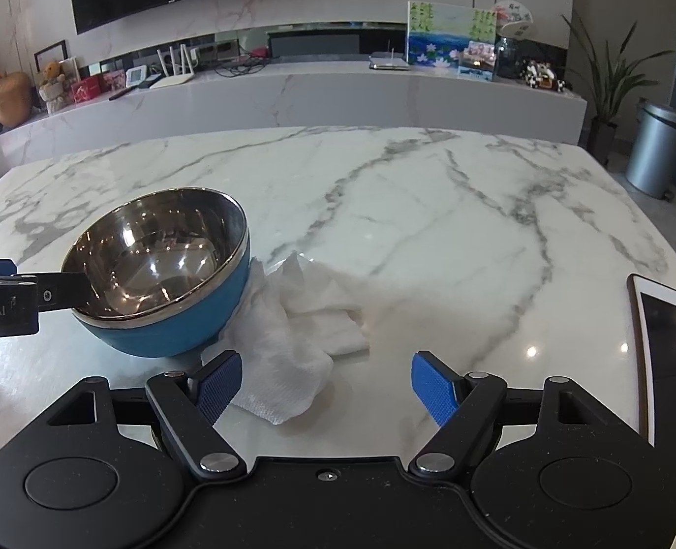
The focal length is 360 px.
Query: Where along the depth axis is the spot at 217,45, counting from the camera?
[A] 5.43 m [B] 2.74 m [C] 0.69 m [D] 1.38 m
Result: [D] 1.38 m
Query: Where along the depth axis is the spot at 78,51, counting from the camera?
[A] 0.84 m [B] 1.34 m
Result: [B] 1.34 m
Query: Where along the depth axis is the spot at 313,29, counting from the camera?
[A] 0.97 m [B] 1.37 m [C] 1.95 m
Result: [B] 1.37 m
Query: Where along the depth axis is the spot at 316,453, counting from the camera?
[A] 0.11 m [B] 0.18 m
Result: [B] 0.18 m
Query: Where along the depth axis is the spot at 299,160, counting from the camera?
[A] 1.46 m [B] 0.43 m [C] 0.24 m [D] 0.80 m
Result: [B] 0.43 m
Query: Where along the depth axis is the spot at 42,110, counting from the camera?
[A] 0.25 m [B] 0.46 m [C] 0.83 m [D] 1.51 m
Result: [D] 1.51 m
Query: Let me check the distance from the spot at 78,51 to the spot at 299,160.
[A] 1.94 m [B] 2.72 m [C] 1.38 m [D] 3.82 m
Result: [A] 1.94 m
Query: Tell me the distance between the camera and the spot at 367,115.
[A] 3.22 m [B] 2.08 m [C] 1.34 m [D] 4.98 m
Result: [C] 1.34 m
